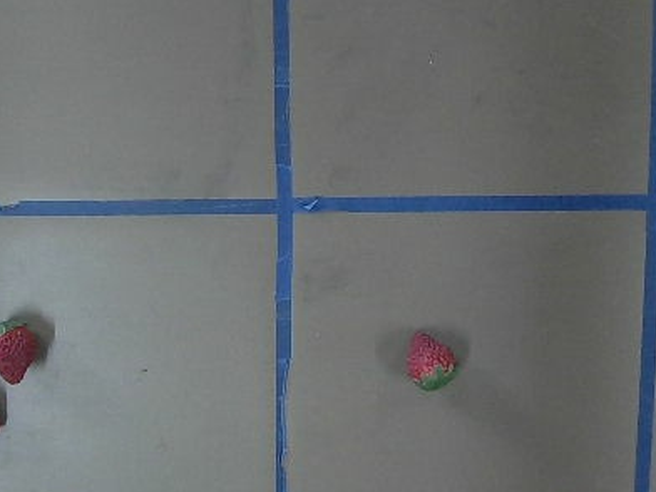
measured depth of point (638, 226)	51.5cm.
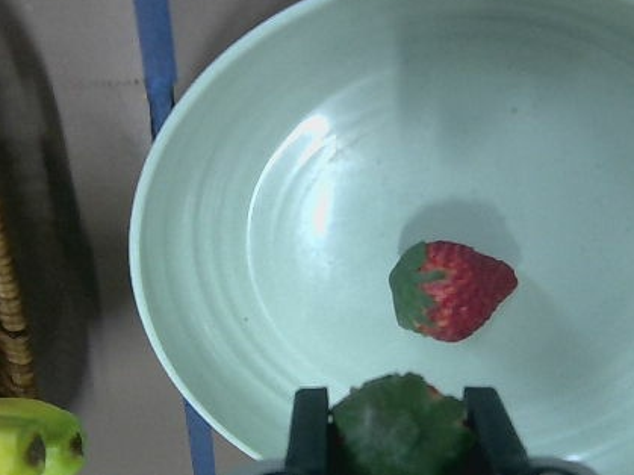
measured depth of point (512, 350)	24.2cm.
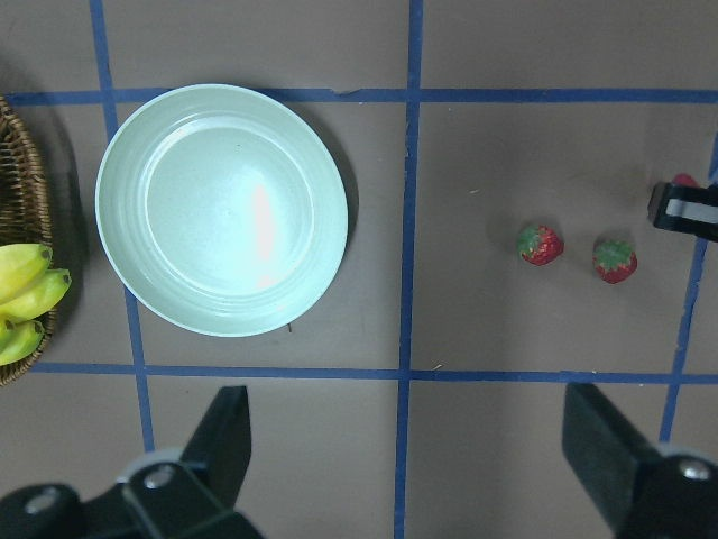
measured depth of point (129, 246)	42.5cm.
